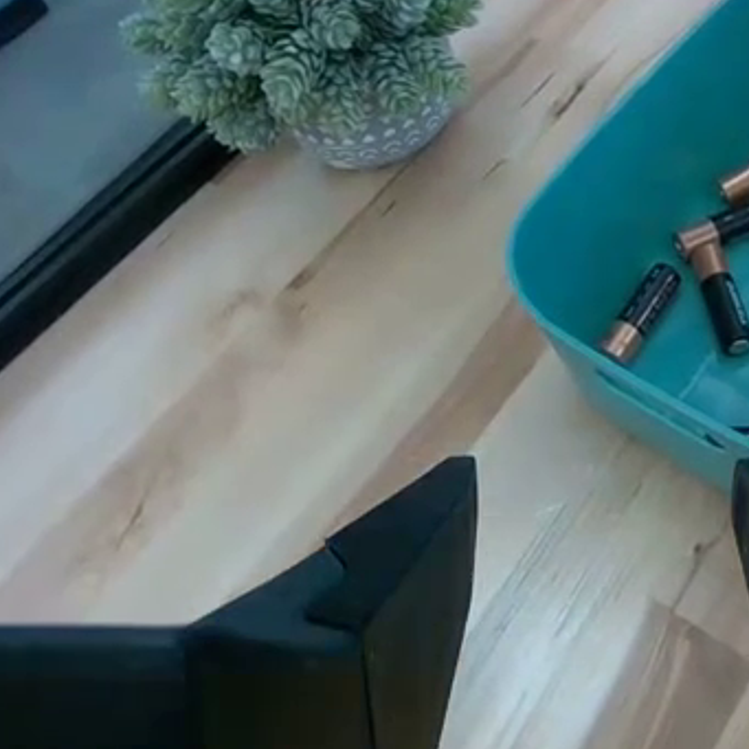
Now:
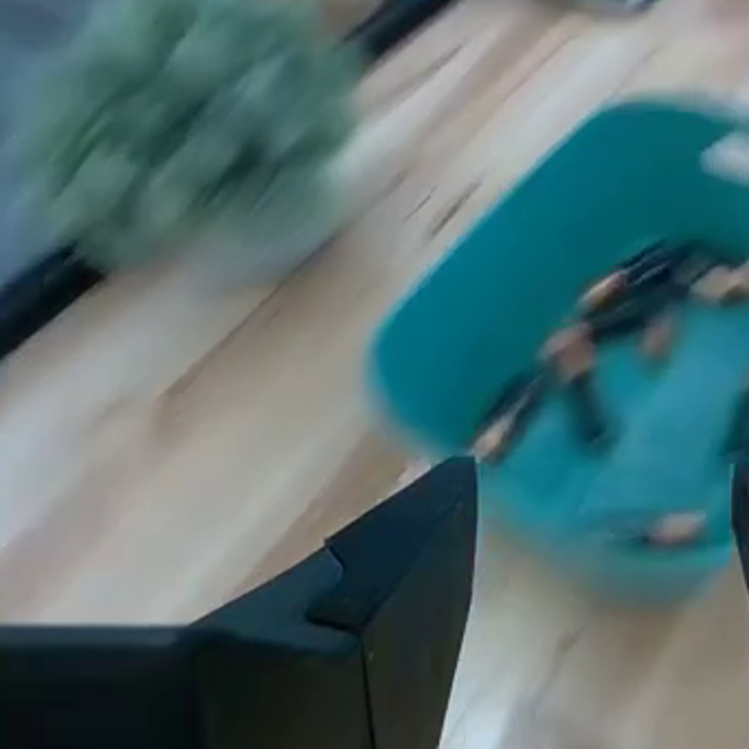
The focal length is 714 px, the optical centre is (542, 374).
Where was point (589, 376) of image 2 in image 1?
[721, 279]
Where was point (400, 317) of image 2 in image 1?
[540, 204]
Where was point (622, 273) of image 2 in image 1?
out of view
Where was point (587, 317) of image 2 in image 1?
[722, 213]
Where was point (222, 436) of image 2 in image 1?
[345, 329]
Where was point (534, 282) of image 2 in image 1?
[672, 170]
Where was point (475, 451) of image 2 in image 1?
[607, 351]
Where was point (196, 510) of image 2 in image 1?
[323, 402]
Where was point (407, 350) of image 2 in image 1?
[544, 240]
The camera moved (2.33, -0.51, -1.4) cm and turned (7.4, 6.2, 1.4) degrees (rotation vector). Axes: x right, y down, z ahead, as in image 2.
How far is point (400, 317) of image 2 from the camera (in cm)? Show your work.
Same point in image 1: (540, 204)
Lens distortion: small
Without the rotation = (540, 204) rotated by (-7.4, -6.2, -1.4) degrees = (460, 299)
Parallax in x = 460 - 400 = 60 px
Pixels from centre = 460 - 542 = -82 px
Depth = (focal length * move right - pixels from centre * move ahead) / parallax = (714 * 2.33 - (-82) * (-1.4)) / 60 = (1663.62 - 114.8) / 60 = 1548.82 / 60 = 25.8 cm
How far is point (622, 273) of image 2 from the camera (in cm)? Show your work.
Same point in image 1: out of view, so can't triangulate
Estimated depth ~ 34.8 cm
